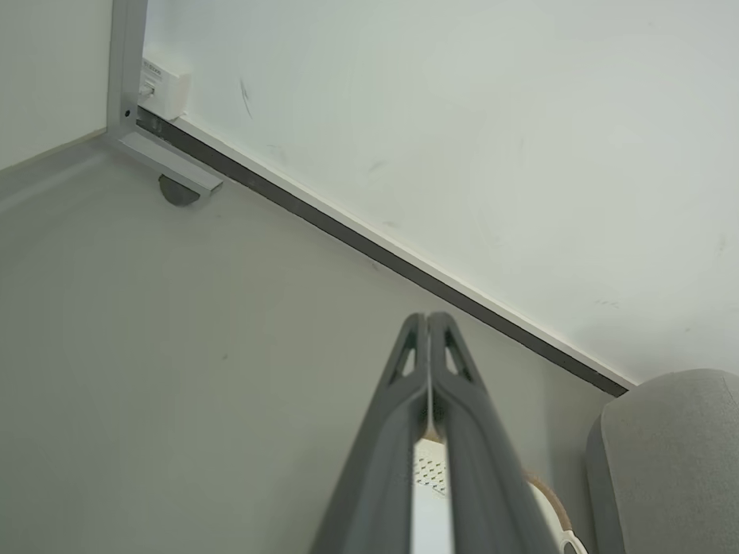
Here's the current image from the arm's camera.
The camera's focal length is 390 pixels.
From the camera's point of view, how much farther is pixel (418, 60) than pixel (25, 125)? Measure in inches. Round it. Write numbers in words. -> four inches
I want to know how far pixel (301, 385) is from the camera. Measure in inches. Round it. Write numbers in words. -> twenty-four inches
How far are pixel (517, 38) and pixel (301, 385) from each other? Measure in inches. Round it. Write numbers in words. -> twenty-five inches
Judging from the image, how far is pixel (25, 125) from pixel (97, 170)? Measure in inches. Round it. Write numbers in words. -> eight inches
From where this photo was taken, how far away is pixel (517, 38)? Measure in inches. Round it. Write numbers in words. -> twenty-three inches
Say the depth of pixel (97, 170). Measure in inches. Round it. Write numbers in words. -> twenty-nine inches
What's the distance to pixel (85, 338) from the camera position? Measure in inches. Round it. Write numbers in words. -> twenty-one inches
